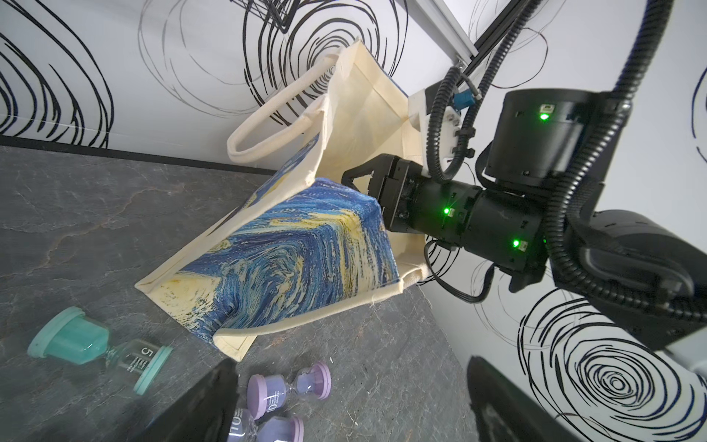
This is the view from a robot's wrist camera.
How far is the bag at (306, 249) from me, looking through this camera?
24.5 centimetres
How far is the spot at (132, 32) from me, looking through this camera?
31.9 centimetres
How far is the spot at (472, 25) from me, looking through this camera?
53.1 centimetres
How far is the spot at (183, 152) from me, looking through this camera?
46.9 centimetres
